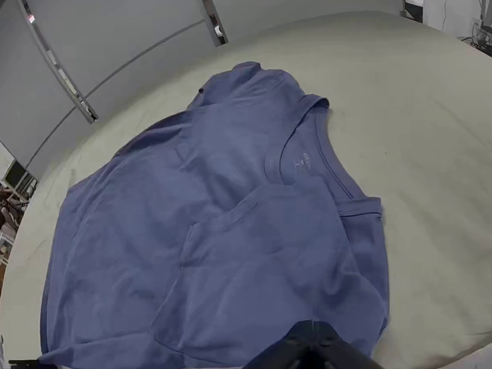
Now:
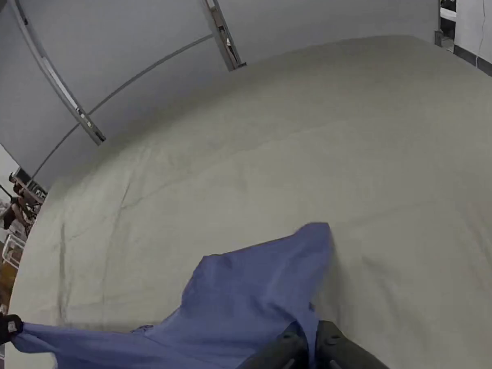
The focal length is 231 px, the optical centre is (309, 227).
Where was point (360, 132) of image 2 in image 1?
[330, 53]
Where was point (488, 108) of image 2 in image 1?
[429, 40]
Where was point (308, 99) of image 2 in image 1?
[291, 44]
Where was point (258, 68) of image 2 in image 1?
[248, 37]
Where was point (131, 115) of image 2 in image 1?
[126, 96]
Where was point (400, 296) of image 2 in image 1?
[363, 107]
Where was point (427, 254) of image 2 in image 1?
[379, 91]
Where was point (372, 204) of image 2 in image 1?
[339, 77]
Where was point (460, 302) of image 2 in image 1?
[409, 109]
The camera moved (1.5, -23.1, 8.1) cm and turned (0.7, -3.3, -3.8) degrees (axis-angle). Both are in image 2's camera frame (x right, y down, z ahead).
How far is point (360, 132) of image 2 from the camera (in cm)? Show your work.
Same point in image 1: (330, 53)
Lens distortion: too large to triangulate
Depth ≈ 34.4 cm
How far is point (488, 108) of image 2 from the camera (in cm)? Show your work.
Same point in image 1: (429, 40)
Lens distortion: too large to triangulate
Depth ≈ 33.4 cm
